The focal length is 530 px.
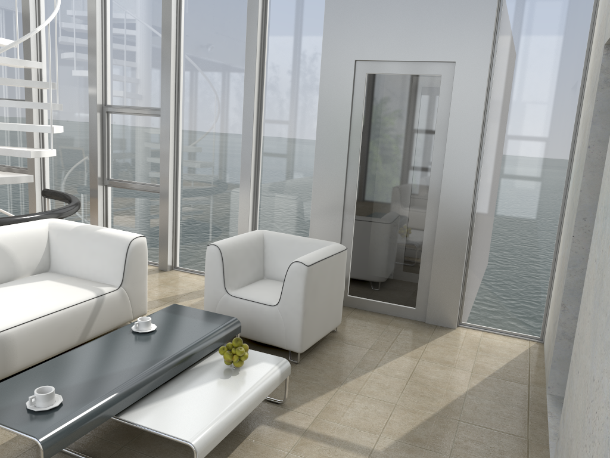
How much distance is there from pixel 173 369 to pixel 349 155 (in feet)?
8.25

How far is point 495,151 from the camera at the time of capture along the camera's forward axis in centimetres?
411

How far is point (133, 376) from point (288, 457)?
32.5 inches

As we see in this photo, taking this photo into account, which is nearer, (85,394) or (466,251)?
(85,394)

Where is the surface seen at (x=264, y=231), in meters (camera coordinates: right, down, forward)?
(-0.32, 0.02, 4.19)

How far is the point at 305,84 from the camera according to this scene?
15.2ft

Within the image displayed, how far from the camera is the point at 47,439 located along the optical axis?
193 cm

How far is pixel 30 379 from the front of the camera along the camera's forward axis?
2.31 meters

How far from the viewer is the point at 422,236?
4.35m

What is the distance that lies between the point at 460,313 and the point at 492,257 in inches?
21.2

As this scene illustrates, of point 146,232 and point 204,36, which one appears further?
point 146,232

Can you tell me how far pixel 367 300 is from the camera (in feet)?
15.1

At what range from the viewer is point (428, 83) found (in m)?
4.15

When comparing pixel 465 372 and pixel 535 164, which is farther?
pixel 535 164

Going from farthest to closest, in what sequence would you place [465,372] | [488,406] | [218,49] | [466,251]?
[218,49]
[466,251]
[465,372]
[488,406]

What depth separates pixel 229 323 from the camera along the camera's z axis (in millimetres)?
3108

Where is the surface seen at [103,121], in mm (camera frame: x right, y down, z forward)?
(-2104, -1125, 5527)

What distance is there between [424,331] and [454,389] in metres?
0.95

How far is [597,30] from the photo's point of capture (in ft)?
11.4

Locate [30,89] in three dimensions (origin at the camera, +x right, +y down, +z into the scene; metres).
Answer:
(-2.99, -1.52, 5.76)

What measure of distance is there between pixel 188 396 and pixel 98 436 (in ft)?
1.74

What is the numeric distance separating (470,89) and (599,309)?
255 centimetres

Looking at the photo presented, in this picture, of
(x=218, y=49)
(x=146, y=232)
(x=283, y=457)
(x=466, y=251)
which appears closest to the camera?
(x=283, y=457)
